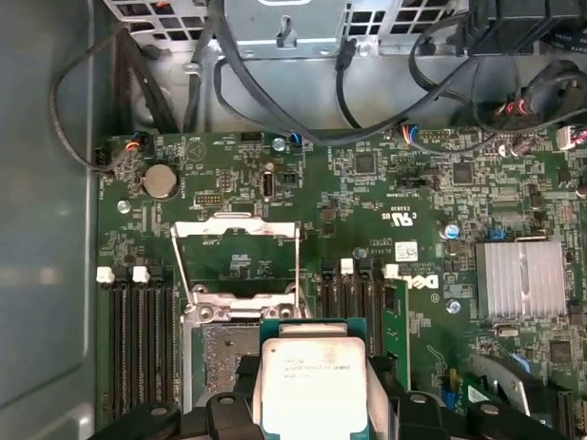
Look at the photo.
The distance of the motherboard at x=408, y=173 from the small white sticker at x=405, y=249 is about 1.8 inches.
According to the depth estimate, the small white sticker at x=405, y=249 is 8.8 inches from the camera.
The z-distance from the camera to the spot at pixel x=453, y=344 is 8.6 inches.
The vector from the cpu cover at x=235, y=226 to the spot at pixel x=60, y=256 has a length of 3.7 inches.
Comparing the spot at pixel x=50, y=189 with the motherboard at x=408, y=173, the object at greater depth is the motherboard at x=408, y=173.
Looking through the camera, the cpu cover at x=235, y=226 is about 8.8 inches away.
